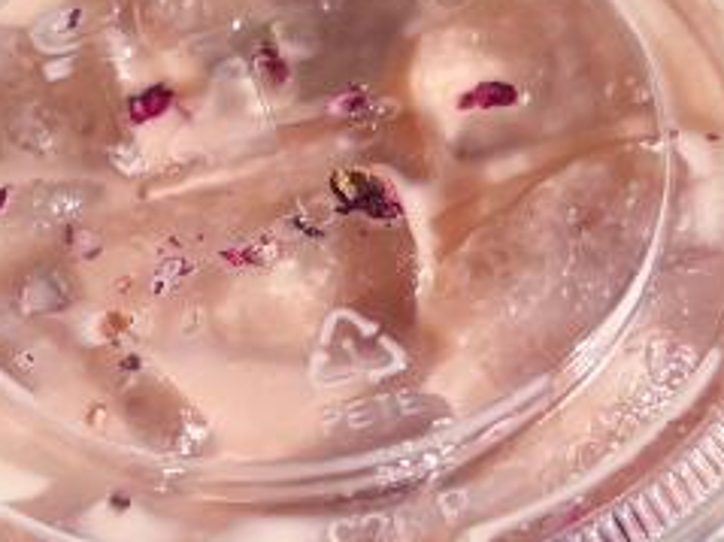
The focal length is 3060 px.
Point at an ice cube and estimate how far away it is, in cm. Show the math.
Position in the image: (543, 271)
Endpoints: (440, 389), (652, 149)
Size in pixels = sqrt((652 - 440)^2 + (389 - 149)^2) = 320 px
Actual size ≈ 2.7 cm
Distance = focal length * actual size / size in pixels = 3060 * 2.7 / 320 = 25.8 cm
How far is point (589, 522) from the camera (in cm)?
24.6
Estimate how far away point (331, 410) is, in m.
0.25
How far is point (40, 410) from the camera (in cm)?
25.6
